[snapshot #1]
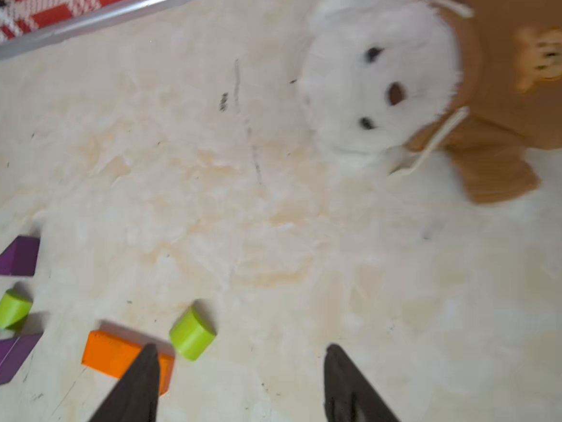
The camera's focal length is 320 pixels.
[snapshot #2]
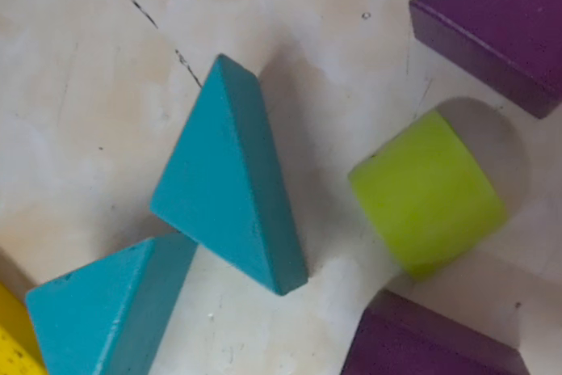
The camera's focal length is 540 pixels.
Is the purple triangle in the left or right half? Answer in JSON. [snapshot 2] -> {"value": "right"}
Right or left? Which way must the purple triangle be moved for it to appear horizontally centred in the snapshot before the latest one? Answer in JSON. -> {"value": "right"}
